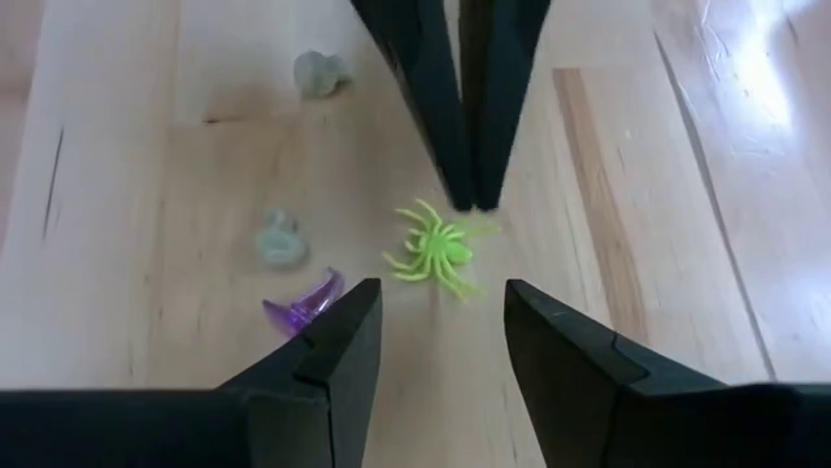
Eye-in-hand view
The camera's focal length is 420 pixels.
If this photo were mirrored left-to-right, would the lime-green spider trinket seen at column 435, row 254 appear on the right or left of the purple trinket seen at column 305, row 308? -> Left.
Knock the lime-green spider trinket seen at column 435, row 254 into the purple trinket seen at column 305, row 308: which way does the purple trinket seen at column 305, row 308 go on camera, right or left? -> Left.
